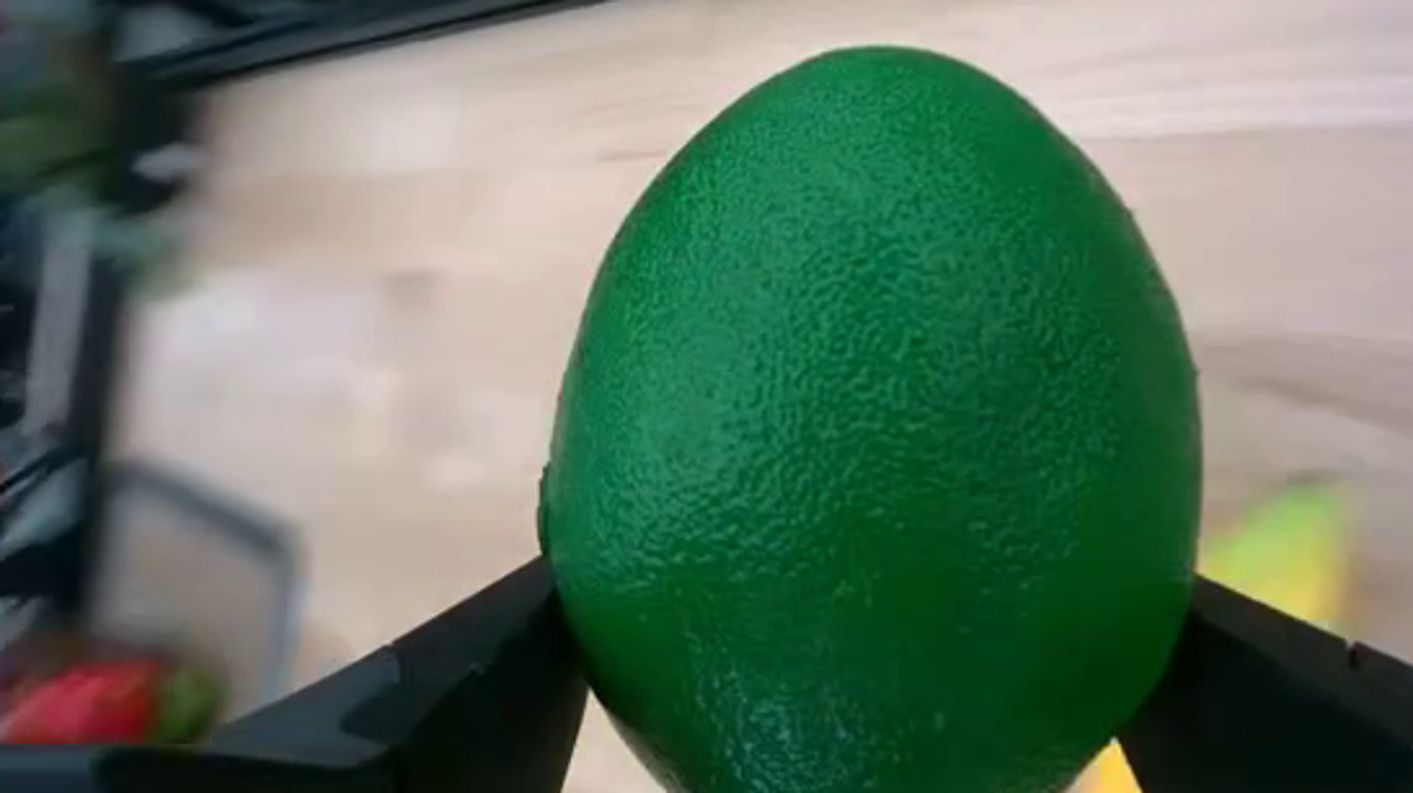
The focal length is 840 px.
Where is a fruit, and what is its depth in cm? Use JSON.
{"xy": [866, 512], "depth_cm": 6.6}
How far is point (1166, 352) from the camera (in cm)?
7.3
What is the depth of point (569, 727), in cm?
9.2
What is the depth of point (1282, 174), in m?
0.189
